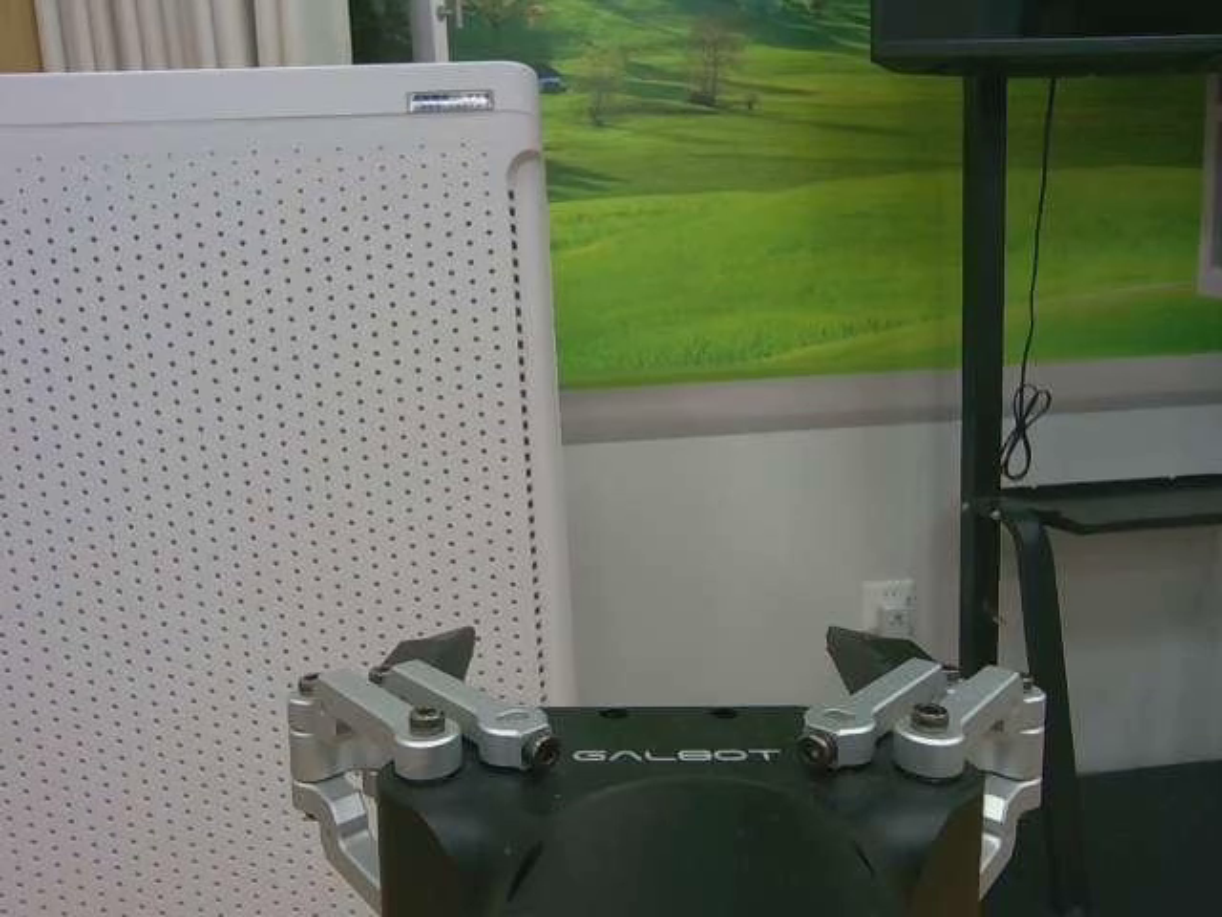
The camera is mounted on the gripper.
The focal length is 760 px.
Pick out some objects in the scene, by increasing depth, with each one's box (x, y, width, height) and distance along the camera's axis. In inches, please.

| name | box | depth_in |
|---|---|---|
| white perforated panel | [0, 67, 569, 850] | 25.2 |
| black metal stand | [997, 506, 91, 409] | 37.8 |
| black metal stand | [959, 75, 47, 599] | 40.8 |
| green landscape picture | [451, 0, 771, 388] | 45.5 |
| black cable | [1001, 78, 57, 403] | 48.0 |
| white wall socket | [861, 579, 55, 59] | 48.7 |

